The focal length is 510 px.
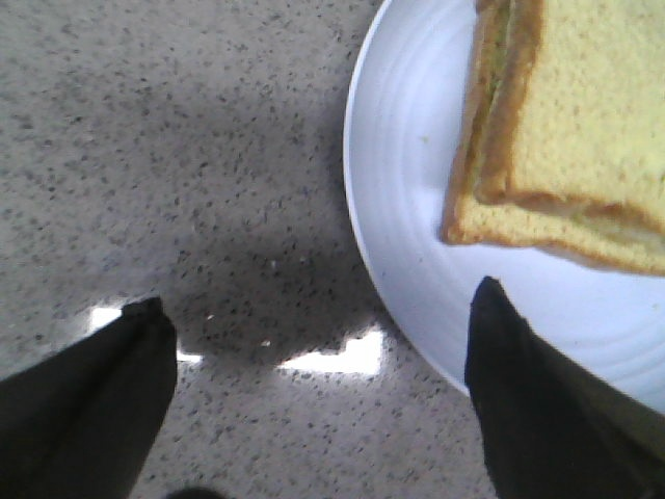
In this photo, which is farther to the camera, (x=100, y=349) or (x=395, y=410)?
(x=395, y=410)

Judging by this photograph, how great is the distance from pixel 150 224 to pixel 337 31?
11.8cm

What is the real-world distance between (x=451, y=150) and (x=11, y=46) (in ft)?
0.622

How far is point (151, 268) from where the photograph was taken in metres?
0.213

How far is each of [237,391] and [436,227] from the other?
11.0cm

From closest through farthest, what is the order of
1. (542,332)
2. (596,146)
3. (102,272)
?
(596,146)
(102,272)
(542,332)

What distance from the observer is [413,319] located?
0.661ft

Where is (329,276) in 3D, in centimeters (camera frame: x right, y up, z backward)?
(-0.1, -2.2, -22.4)

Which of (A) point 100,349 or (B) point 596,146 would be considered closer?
(A) point 100,349

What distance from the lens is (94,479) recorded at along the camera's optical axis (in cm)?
7.8

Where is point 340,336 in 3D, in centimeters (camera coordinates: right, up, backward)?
(0.3, -4.8, -22.3)

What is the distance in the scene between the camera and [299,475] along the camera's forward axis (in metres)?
0.216

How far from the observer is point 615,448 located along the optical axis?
6.8 centimetres

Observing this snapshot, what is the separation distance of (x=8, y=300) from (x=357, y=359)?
144 mm

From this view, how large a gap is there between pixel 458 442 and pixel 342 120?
0.152 meters

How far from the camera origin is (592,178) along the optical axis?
0.173m

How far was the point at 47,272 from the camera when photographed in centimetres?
20.6

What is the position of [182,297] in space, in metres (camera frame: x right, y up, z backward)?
(-0.063, -0.030, -0.214)

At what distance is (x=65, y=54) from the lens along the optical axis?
8.41 inches

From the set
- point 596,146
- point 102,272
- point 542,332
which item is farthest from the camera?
point 542,332

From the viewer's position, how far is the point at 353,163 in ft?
0.649

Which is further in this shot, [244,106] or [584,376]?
[244,106]

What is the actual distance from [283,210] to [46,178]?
0.097 metres
